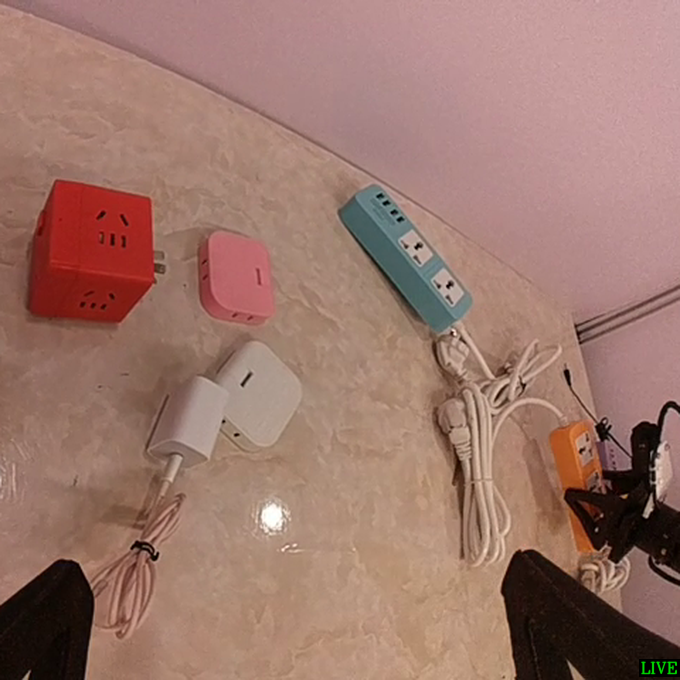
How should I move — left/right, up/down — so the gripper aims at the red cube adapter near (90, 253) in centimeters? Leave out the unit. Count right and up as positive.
-10.2, +2.2
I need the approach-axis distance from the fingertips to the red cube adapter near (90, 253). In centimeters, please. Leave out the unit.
17.4
